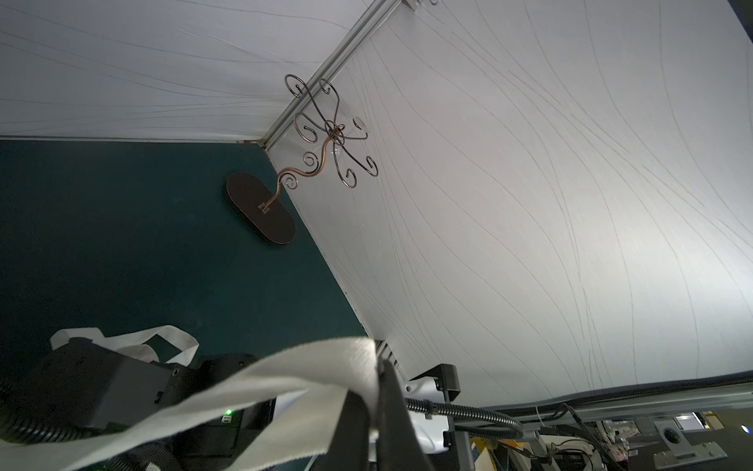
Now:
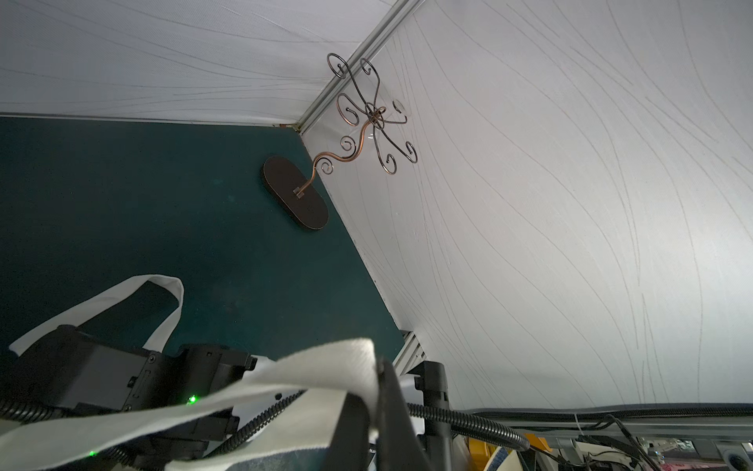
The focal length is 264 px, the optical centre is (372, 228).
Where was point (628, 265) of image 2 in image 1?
[570, 263]
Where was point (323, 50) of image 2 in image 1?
[283, 70]
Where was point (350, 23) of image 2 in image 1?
[310, 45]
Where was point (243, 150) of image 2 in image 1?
[205, 168]
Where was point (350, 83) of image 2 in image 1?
[310, 102]
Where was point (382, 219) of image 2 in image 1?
[350, 231]
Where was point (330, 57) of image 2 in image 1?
[288, 78]
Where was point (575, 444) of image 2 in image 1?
[539, 436]
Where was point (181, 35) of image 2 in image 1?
[135, 56]
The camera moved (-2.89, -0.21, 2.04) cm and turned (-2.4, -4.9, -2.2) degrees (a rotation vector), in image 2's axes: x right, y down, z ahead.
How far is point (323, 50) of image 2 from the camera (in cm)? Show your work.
Same point in image 1: (283, 70)
Lens distortion: small, but non-square pixels can throw off triangulation
Depth ~ 63.6 cm
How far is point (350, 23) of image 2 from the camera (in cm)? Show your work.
Same point in image 1: (310, 45)
Lens distortion: small, but non-square pixels can throw off triangulation
Depth ~ 60.8 cm
